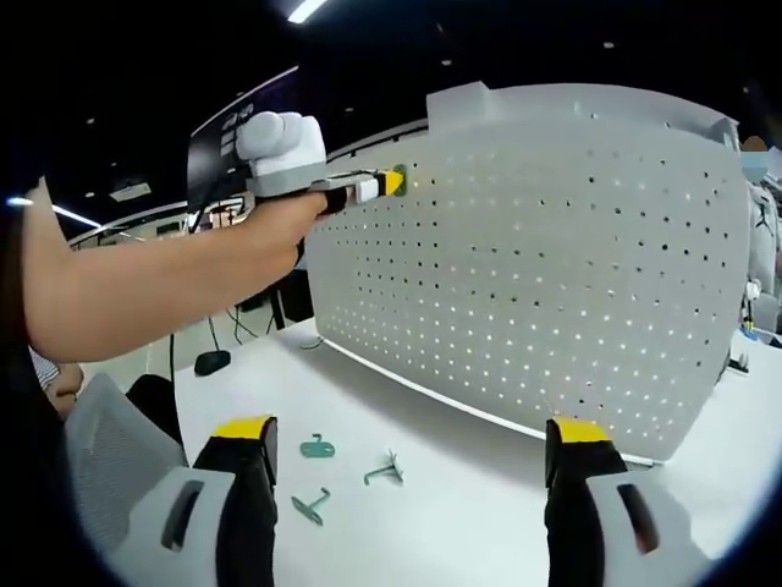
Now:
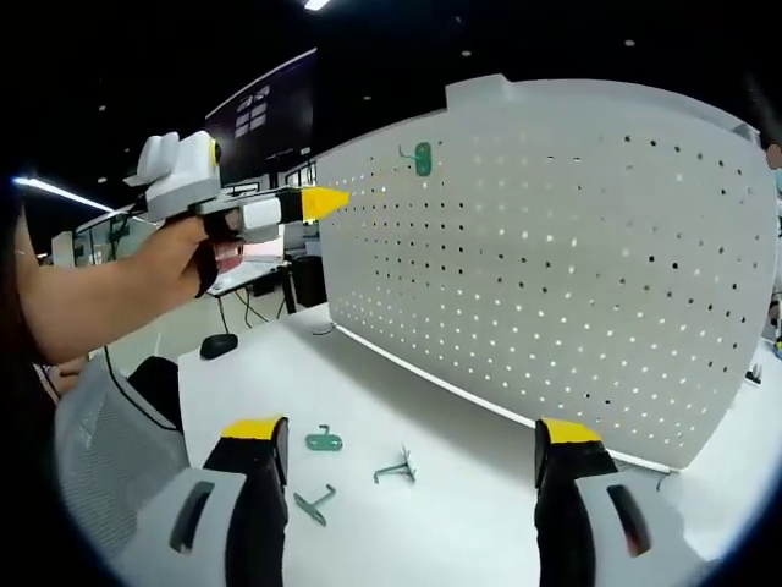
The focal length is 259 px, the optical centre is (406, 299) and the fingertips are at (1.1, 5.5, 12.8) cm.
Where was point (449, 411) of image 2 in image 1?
[432, 416]
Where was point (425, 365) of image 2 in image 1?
[408, 374]
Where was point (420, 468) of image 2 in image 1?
[407, 470]
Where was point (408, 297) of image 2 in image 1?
[390, 311]
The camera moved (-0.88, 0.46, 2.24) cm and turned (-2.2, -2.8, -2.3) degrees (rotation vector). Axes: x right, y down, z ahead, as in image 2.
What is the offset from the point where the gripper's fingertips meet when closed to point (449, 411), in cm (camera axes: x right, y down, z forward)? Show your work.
Same point in image 1: (432, 416)
Lens distortion: small
With the camera's turn undone = (432, 416) rotated by (2.2, 2.8, 2.3) degrees = (440, 406)
Shift in x = 440 − 449 = -9 px, too small to triangulate
Depth by eye ≈ 32.1 cm
Right of the camera ≈ 5.7 cm
Down from the camera ≈ 15.0 cm
From the fingertips = (right, down, depth) − fingertips = (5.7, 15.0, 32.1) − (1.1, 5.5, 12.8) = (4.6, 9.5, 19.3) cm
Would closing now pinch that exact spot? no
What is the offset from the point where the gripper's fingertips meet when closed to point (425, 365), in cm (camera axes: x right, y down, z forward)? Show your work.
Same point in image 1: (408, 374)
Lens distortion: small
With the camera's turn undone = (408, 374) rotated by (2.2, 2.8, 2.3) degrees = (418, 364)
Shift in x = 418 − 425 = -7 px, too small to triangulate
Depth by eye ≈ 38.8 cm
Right of the camera = (x − centre x) × depth / focal length = (425 − 406) × 38.8 / 259 = 2.8 cm
Down from the camera = (y − centre y) × depth / focal length = (365 − 299) × 38.8 / 259 = 9.9 cm
From the fingertips = (right, down, depth) − fingertips = (2.8, 9.9, 38.8) − (1.1, 5.5, 12.8) = (1.7, 4.4, 26.0) cm
Would closing now pinch that exact spot? no
